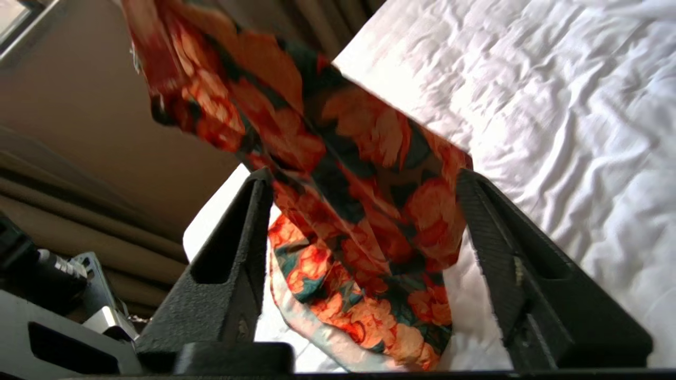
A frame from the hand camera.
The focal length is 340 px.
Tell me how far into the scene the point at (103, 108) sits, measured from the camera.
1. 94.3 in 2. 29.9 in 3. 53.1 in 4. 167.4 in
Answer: 3
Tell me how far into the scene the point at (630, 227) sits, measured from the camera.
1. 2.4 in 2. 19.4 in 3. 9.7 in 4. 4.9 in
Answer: 2
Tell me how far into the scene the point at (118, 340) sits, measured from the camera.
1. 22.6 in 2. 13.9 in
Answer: 1
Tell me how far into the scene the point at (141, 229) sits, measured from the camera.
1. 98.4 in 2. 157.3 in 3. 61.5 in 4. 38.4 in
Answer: 3
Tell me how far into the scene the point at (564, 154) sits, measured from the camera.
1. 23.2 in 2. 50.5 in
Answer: 1
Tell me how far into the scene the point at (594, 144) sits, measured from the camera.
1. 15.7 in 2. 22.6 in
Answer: 2
